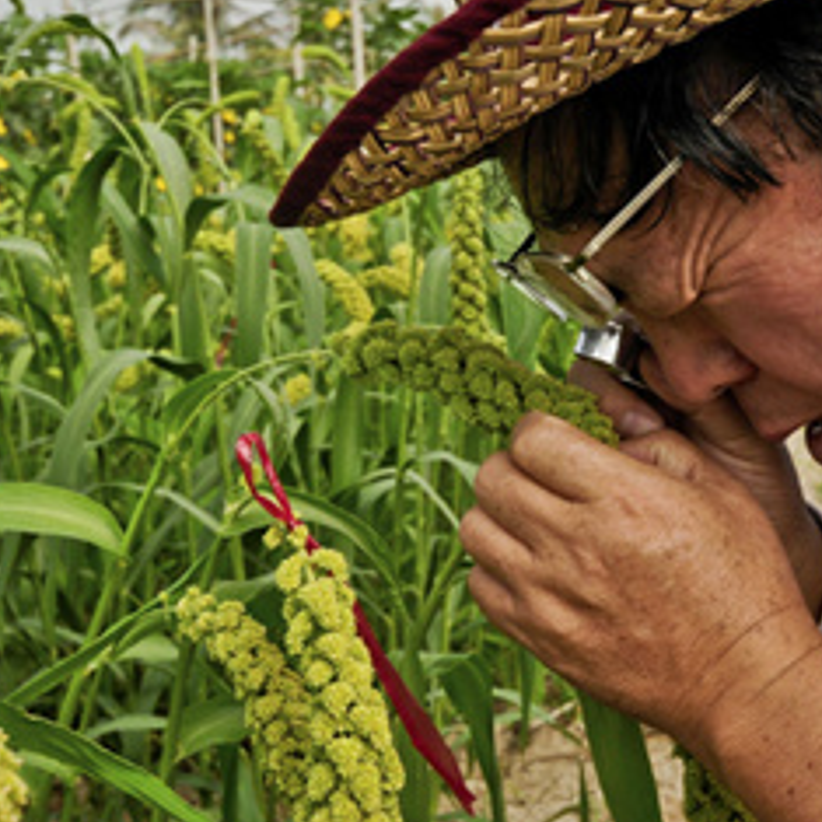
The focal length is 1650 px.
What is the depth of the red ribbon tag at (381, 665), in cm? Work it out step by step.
Opposite edges: (240, 435), (470, 814)
True size: about 12.4 cm
Apparent size = sqrt((470 - 240)^2 + (814 - 435)^2) = 443 px
Distance = focal length * true size / apparent size = 1650 * 12.4 / 443 = 46.2 cm
